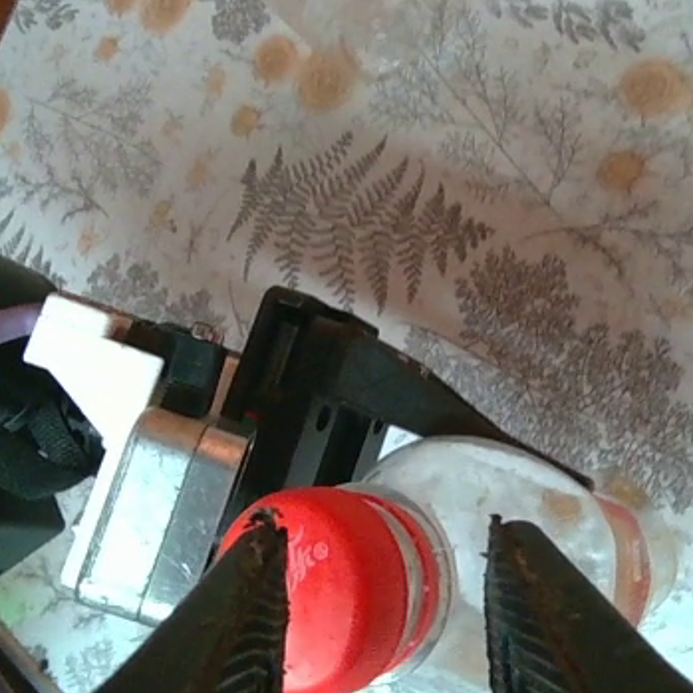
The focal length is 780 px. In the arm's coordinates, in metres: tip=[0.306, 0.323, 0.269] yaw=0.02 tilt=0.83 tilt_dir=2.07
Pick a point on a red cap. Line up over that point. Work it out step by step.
Red cap: pixel (338, 582)
Going straight down, the gripper lands at: (663, 510)
Error right in the image ≈ -0.013 m
Error up in the image ≈ -0.004 m
Image right, in the arm's axes = (cos(yaw), sin(yaw)) = (cos(0.02), sin(0.02)) = (1.000, 0.020)
Image up, in the arm's axes = (-sin(yaw), cos(yaw)) = (-0.020, 1.000)
Move = error right × image right + error up × image up = -0.013 × (1.000, 0.020) + (-0.004) × (-0.020, 1.000) = (-0.013, -0.004) m
New position = tip + move = (0.306, 0.323) + (-0.013, -0.004) = (0.293, 0.319) m
Length of the move = √((-0.013)² + (-0.004)²) = 0.014 m
Lined up before the move (within 0.02 m)? 0.014 < 0.02, so yes
